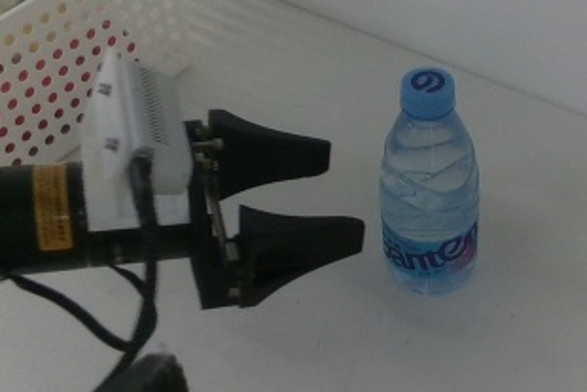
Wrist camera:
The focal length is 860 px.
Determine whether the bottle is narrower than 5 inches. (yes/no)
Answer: Yes
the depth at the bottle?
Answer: Approx. 20.2 inches
